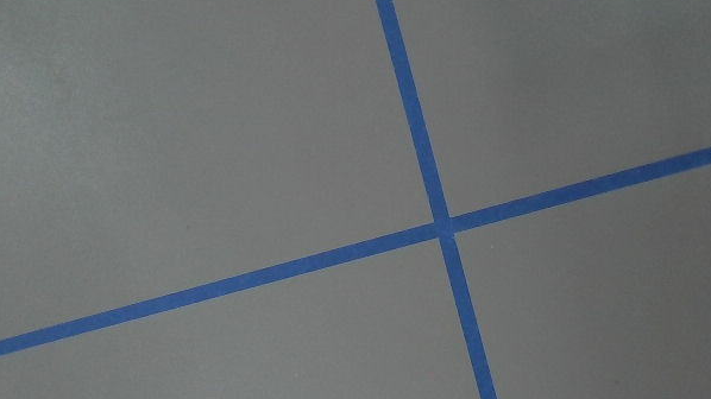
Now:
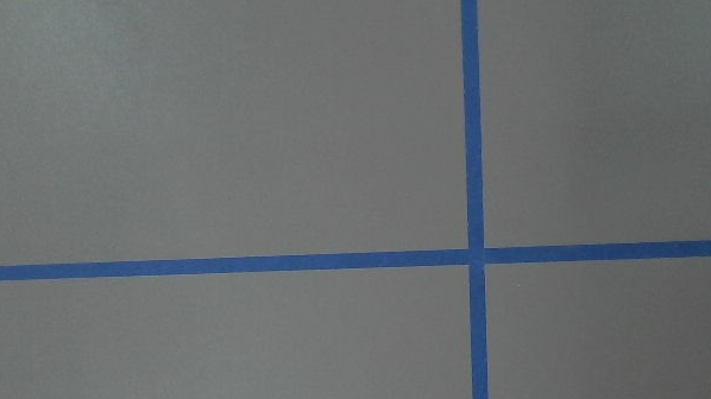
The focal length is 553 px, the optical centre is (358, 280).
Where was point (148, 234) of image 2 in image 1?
[117, 281]
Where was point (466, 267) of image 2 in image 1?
[437, 241]
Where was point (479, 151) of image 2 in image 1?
[423, 123]
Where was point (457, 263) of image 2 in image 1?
[426, 238]
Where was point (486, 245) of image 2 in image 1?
[451, 214]
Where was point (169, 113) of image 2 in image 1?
[110, 157]
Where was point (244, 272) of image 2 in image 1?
[220, 296]
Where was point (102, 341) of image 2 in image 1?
[98, 396]
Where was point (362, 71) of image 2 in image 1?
[289, 71]
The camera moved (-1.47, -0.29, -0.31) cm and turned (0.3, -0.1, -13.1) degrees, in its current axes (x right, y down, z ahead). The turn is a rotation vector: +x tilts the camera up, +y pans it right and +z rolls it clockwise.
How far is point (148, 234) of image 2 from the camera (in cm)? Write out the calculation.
Match in image 1: (117, 281)
Lens distortion: small
With the camera's turn undone = (117, 281) rotated by (-0.3, 0.1, 13.1) degrees = (124, 229)
Parallax in x = 124 − 148 = -24 px
Pixels from centre = 124 − 358 = -234 px
Depth = (focal length × move right − pixels from centre × move ahead) ÷ parallax = (553 × (-1.47) − (-234) × (-0.31)) ÷ (-24) = (-812.91 − 72.54) ÷ (-24) = -885.45 ÷ (-24) = 36.9 cm
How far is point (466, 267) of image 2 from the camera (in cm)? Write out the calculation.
Match in image 1: (437, 241)
Lens distortion: small
With the camera's turn undone = (437, 241) rotated by (-0.3, 0.1, 13.1) degrees = (444, 263)
Parallax in x = 444 − 466 = -22 px
Pixels from centre = 444 − 358 = 86 px
Depth = (focal length × move right − pixels from centre × move ahead) ÷ parallax = (553 × (-1.47) − 86 × (-0.31)) ÷ (-22) = (-812.91 − (-26.66)) ÷ (-22) = -786.25 ÷ (-22) = 35.7 cm
